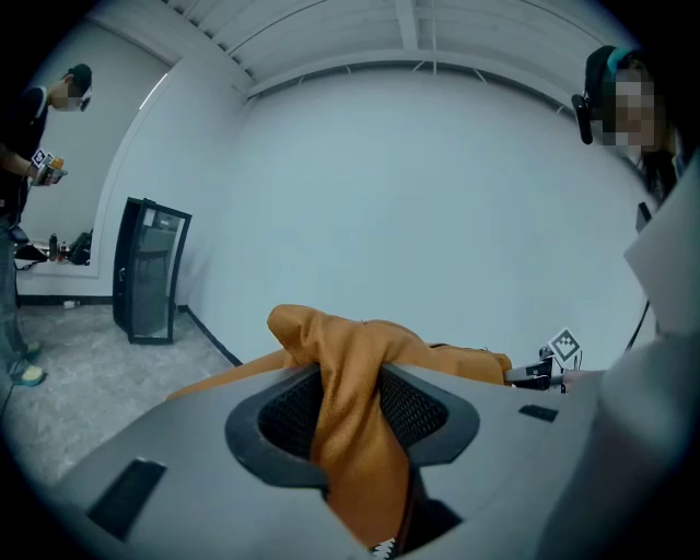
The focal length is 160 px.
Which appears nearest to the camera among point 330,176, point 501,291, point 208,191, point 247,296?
point 501,291

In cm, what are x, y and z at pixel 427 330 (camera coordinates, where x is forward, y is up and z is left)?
(69.8, -22.1, -34.4)

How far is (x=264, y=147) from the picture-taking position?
3.561 feet

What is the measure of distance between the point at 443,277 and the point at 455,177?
51.5cm

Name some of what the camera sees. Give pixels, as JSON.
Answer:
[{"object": "orange pillow", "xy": [361, 372]}]

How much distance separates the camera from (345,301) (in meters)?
0.82

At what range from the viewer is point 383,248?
2.540 feet

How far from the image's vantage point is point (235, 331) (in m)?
1.10

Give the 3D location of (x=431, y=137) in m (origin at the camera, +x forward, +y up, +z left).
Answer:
(0.697, 0.815, -0.449)

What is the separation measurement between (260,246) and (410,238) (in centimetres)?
92.8

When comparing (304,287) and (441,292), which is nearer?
(441,292)

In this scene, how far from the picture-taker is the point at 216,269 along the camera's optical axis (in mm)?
1189

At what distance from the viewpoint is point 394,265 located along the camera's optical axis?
756 millimetres

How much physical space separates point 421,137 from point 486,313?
0.99 metres

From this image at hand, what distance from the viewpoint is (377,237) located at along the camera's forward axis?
0.78 m

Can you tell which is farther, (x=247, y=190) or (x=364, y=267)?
(x=247, y=190)

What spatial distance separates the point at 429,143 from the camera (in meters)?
0.70

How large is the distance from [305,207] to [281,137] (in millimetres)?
795
